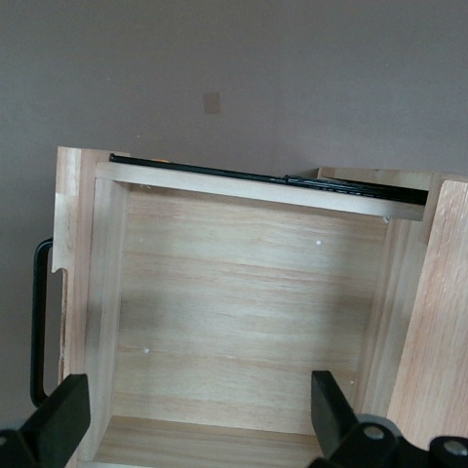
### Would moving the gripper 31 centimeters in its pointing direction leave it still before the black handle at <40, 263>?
No.

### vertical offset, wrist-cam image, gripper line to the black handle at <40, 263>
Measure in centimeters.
up: 0.6

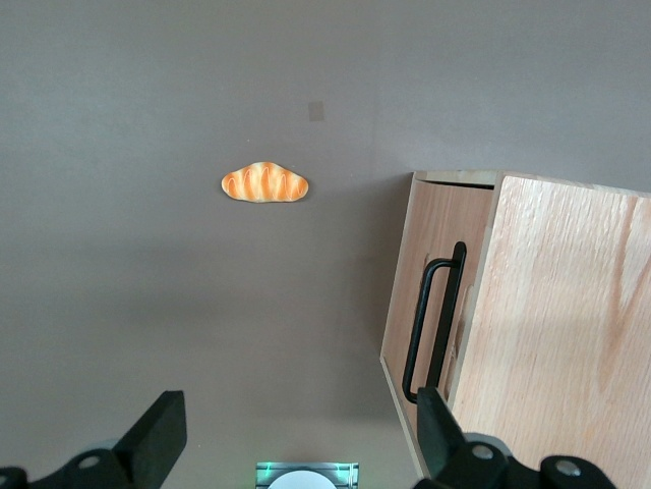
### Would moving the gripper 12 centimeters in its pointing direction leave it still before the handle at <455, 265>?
Yes.

